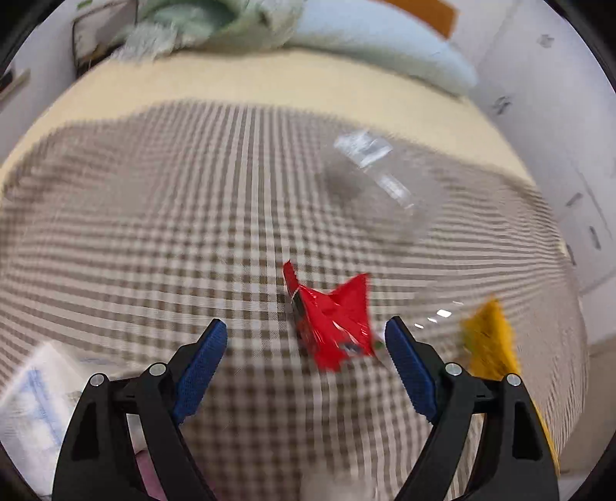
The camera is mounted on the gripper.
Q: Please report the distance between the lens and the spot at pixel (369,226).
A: Looks like 25.2 cm.
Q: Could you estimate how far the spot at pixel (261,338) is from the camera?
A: The depth is 17.3 cm.
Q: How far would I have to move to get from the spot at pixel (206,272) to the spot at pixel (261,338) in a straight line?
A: Roughly 7.0 cm in a straight line.
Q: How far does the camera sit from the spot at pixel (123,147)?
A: Roughly 20.9 cm from the viewpoint.
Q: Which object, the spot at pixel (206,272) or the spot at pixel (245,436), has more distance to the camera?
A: I'd go with the spot at pixel (206,272).
